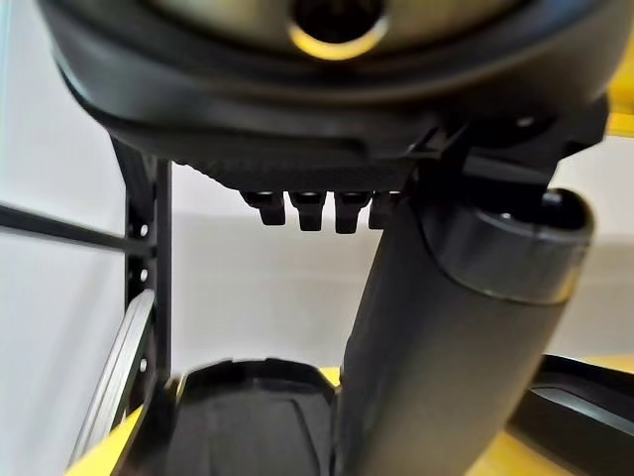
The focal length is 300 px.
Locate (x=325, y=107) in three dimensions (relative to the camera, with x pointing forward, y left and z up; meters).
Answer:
(0.050, 0.001, 0.024)

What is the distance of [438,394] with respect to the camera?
0.237 feet

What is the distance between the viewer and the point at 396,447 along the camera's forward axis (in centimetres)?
8.4

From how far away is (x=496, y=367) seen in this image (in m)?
0.067

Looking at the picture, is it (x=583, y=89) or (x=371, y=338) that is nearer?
(x=583, y=89)

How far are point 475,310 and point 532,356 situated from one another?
2.0cm

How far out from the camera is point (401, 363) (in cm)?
7.2

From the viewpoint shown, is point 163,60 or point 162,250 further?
point 162,250

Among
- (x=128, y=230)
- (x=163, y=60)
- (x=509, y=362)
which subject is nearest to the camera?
(x=163, y=60)

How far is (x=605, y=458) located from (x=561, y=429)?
2.2 centimetres

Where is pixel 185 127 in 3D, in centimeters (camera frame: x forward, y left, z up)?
(5.4, 2.6, 2.2)

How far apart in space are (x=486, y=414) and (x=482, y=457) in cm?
6.8

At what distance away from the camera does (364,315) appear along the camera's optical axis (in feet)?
0.267

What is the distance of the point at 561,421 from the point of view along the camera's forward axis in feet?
0.507

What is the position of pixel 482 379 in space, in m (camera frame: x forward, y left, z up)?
(0.068, -0.035, -0.029)

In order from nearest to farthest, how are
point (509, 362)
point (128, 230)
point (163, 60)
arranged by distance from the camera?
point (163, 60) < point (509, 362) < point (128, 230)

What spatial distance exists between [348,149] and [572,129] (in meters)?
0.039

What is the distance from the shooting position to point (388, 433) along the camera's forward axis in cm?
8.2

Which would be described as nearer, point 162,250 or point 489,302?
point 489,302

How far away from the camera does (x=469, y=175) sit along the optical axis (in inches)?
2.13

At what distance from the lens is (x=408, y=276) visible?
65 millimetres

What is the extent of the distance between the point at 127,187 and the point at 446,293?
23.82 inches
